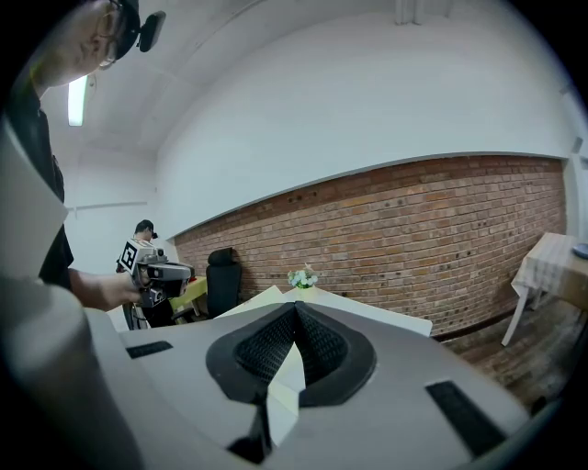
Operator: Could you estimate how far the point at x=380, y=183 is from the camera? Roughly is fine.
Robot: About 77 cm.
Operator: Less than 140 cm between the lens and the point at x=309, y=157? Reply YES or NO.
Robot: YES.
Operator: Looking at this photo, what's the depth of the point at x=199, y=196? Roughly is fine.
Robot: About 126 cm.
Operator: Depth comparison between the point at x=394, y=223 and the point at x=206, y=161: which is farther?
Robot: The point at x=206, y=161.
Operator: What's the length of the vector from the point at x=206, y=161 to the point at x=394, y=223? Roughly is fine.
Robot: About 168 cm.
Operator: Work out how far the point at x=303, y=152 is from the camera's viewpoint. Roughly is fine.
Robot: About 79 cm.
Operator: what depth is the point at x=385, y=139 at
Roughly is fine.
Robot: About 60 cm.
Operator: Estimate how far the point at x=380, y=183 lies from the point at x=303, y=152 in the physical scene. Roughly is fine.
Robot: About 53 cm.
